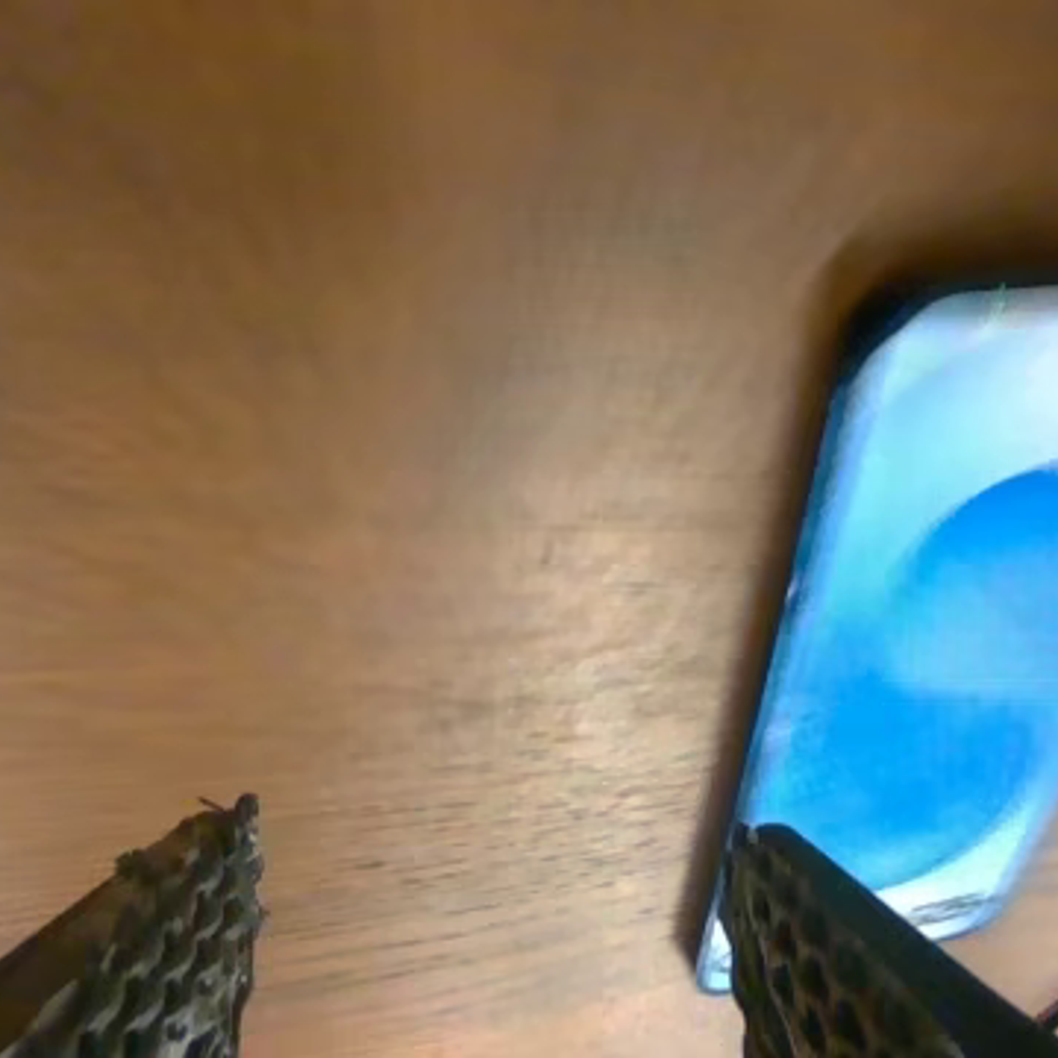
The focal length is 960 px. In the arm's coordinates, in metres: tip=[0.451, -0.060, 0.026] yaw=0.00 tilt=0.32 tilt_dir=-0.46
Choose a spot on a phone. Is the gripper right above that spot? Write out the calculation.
Phone: at (1053, 412)
Going straight down, the gripper lands at: (421, 632)
Offset right in the picture: about 0.080 m
Offset up in the picture: about 0.027 m
Picture right, in the arm's axes = (cos(yaw), sin(yaw)) = (cos(0.00), sin(0.00)) = (1.000, 0.000)
Picture up, in the arm's axes = (-sin(yaw), cos(yaw)) = (0.000, 1.000)
Move = offset right * picture right + offset up * picture up = 0.080 * (1.000, 0.000) + 0.027 * (0.000, 1.000) = (0.080, 0.027) m
Goal = tip + move = (0.451, -0.060) + (0.080, 0.027) = (0.531, -0.033) m
Distance to move = sqrt(0.080^2 + 0.027^2) = 0.084 m
Lined up (within 0.02 m)? 0.084 >= 0.02, so no
